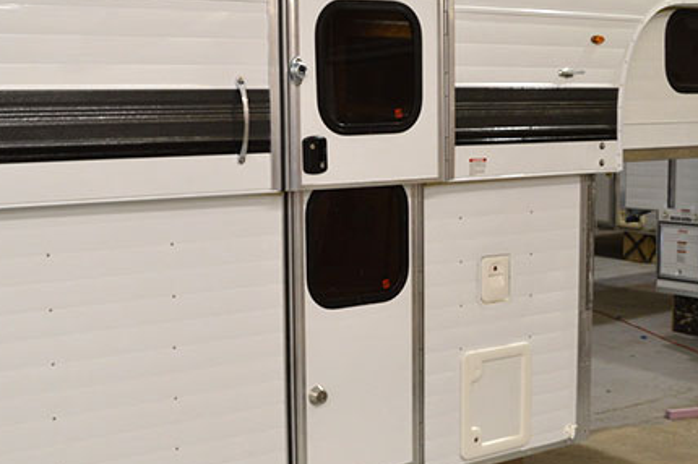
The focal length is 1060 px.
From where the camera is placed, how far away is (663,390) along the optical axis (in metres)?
6.95

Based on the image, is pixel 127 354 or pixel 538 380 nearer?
pixel 127 354

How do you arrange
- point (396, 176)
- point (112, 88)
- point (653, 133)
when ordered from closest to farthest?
1. point (112, 88)
2. point (396, 176)
3. point (653, 133)

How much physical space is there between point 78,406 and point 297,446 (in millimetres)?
862

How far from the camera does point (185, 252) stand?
140 inches

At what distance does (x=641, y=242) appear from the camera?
485 inches

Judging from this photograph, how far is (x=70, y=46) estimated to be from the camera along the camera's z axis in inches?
128

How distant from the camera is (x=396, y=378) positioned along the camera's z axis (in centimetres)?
411

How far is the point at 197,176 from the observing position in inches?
139

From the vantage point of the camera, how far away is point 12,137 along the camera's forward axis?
10.3 ft

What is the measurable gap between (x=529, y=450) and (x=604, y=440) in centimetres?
150

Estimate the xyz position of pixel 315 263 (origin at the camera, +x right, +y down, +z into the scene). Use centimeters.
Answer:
(-12, 12, 388)

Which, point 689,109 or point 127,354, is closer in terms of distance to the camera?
point 127,354

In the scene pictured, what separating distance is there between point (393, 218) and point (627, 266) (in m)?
8.45

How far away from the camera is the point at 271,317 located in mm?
3767

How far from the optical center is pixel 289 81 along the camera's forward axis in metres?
3.70

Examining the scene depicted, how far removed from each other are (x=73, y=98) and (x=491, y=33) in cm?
177

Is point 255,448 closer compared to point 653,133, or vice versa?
point 255,448

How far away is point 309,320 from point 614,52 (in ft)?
6.19

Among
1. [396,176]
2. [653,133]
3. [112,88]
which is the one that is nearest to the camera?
[112,88]

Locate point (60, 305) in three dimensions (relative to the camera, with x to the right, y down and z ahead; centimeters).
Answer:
(-91, 23, 330)

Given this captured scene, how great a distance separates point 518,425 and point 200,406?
1548mm

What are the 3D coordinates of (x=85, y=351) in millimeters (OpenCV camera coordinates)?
(-842, 381, 3354)
